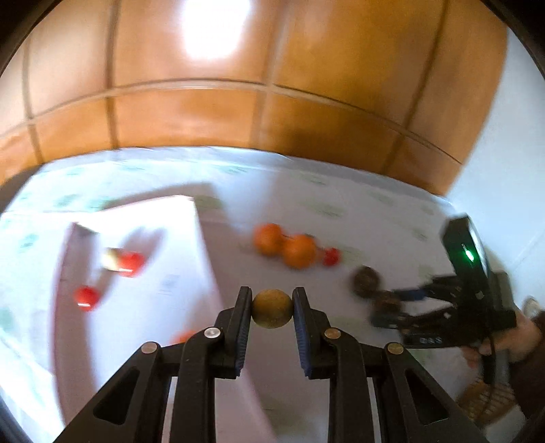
Figure out whether point (311, 201) or point (119, 384) is nearer the camera.
(a) point (311, 201)
(b) point (119, 384)
(b)
Figure out whether point (445, 209) or point (96, 244) is nearer the camera.
(a) point (445, 209)
(b) point (96, 244)
(b)
Figure out whether point (355, 274) or point (275, 107) is nearer the camera.
(a) point (275, 107)
(b) point (355, 274)
(b)
How far does point (204, 226) lie from the point of view of this shot?
(a) 54 centimeters
(b) 27 centimeters
(c) 38 centimeters
(b)
How far is point (355, 274) to point (445, 209)?
(a) 131 centimeters
(b) 61 centimeters
(c) 89 centimeters
(b)
